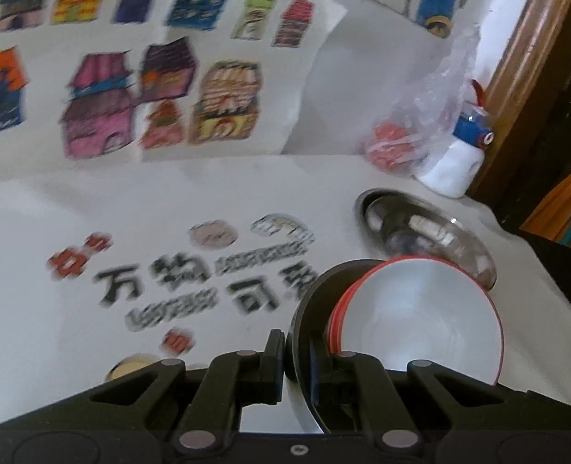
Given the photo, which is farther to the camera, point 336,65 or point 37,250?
point 336,65

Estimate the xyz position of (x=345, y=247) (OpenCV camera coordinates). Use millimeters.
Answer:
(59, 16, 338)

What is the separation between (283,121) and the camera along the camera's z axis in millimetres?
426

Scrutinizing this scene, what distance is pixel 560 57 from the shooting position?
1.402ft

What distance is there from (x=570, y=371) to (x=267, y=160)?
0.468 m

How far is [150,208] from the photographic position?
30.0 centimetres

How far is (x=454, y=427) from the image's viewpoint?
56 mm

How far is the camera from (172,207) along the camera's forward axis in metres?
0.310

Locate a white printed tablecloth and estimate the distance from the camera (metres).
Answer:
(64, 308), 0.195 metres

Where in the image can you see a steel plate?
(303, 308)

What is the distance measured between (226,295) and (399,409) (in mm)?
197

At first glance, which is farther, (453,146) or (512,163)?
(512,163)

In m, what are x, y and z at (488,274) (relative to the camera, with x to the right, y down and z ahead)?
(0.214, 0.042, 0.320)

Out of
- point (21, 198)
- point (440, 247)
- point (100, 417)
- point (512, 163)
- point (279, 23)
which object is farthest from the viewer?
point (512, 163)

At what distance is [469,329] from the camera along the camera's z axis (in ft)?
0.507

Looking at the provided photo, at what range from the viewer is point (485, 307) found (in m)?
0.151

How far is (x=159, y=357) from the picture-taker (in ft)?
0.638

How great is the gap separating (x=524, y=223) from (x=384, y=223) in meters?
0.685
